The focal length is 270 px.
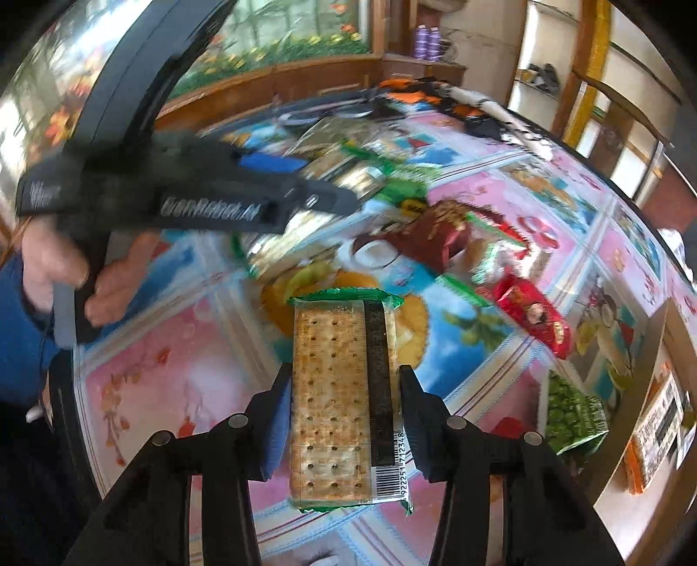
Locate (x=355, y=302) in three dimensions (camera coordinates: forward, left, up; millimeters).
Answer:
(128, -6, -1)

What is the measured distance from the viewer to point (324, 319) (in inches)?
4.86

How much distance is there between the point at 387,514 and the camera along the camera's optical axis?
0.094 m

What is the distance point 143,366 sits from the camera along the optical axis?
0.131 meters

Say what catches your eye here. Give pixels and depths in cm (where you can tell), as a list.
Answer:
- green pea bag [571, 413]
- red packet [536, 317]: 12.7 cm

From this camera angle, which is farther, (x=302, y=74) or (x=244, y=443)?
(x=302, y=74)

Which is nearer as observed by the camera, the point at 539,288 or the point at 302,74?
the point at 539,288

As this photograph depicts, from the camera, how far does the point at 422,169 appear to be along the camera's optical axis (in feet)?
0.587

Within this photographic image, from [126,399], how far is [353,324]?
151mm

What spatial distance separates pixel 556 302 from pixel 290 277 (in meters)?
0.189

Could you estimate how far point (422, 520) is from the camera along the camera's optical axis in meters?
0.091

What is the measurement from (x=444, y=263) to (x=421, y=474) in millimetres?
115

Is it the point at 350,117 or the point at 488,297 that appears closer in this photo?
the point at 488,297

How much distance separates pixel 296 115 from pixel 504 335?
0.337m

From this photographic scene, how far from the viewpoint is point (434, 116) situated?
1.067 ft

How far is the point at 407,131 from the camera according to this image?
283mm

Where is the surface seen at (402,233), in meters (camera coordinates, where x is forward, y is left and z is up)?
(0.171, -0.039, 0.044)

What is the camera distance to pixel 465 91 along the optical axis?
11.57 inches
